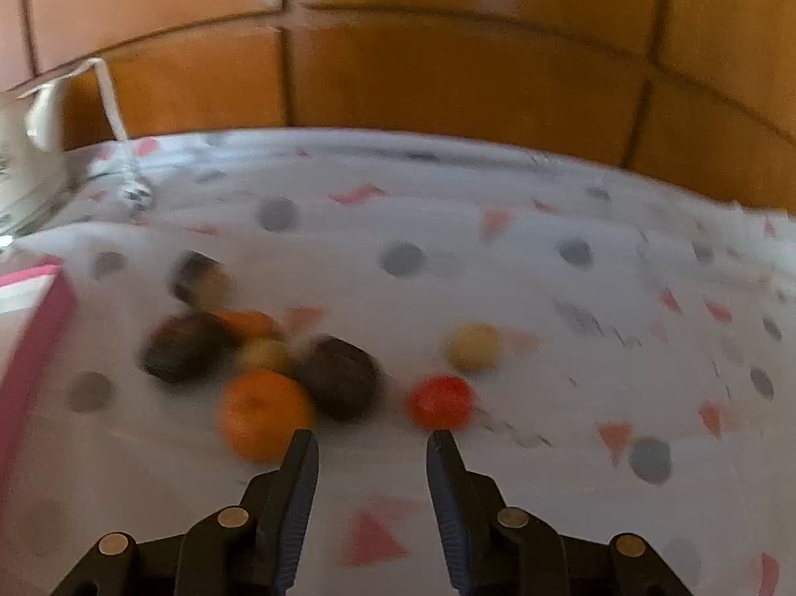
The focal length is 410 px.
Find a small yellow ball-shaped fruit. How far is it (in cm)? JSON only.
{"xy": [473, 346], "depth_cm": 20.5}
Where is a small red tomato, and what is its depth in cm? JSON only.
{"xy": [444, 400], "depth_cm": 17.8}
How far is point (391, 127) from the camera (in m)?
0.392
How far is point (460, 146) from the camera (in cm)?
38.0
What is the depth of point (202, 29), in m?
0.316
